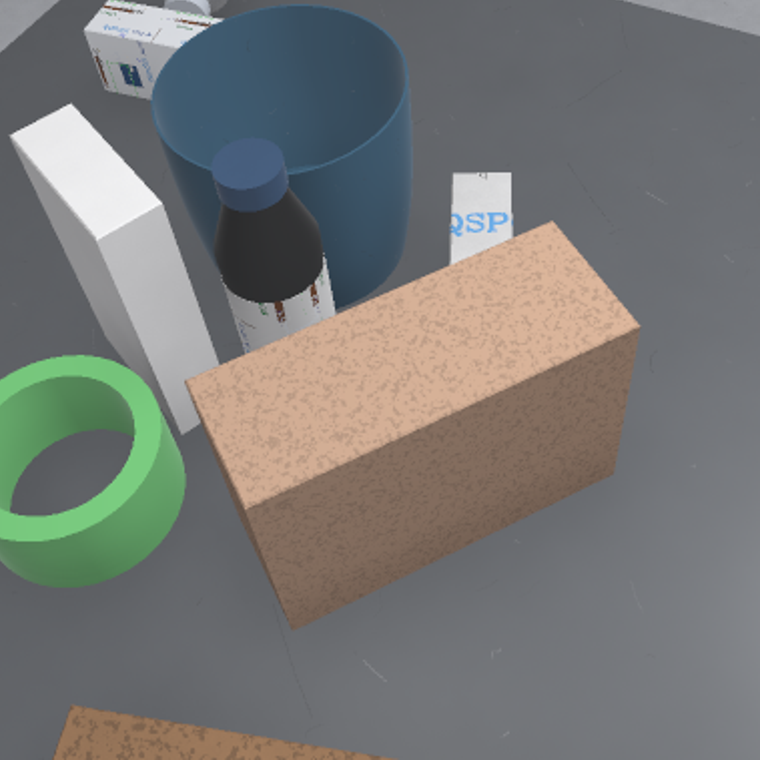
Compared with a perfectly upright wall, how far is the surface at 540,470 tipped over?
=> roughly 0 deg
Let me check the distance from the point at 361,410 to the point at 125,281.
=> roughly 4.8 inches
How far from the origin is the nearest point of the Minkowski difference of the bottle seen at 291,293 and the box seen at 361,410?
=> roughly 1.5 inches
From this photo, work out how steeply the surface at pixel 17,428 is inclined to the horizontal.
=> roughly 90 deg
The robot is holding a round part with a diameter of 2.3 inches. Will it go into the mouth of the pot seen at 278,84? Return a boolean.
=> true
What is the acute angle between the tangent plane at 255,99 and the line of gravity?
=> roughly 3 deg
